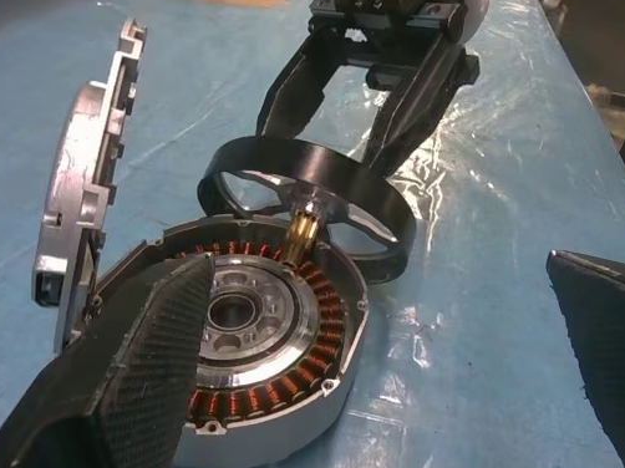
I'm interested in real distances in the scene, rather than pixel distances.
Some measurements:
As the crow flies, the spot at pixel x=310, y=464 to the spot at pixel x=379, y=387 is four centimetres.
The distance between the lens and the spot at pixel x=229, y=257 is eighteen centimetres.
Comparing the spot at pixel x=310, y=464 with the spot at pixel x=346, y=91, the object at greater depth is the spot at pixel x=346, y=91.
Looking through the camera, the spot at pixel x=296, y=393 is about fourteen centimetres away.
